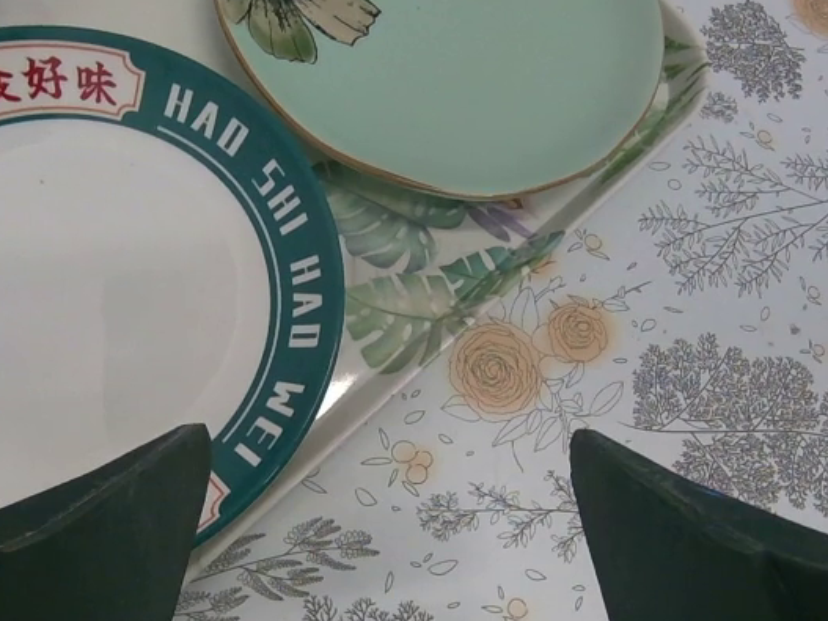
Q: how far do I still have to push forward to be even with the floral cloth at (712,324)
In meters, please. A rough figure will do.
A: Estimated 0.11 meters.
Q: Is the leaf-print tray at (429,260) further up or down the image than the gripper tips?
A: In the image, the leaf-print tray at (429,260) appears further up.
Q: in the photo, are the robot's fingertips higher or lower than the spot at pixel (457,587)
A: In the photo, the robot's fingertips appear higher than the spot at pixel (457,587).
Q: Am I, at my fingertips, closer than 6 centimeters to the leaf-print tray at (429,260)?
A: no
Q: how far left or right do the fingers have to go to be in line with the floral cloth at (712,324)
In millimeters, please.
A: For the floral cloth at (712,324): 143 millimeters to the right.
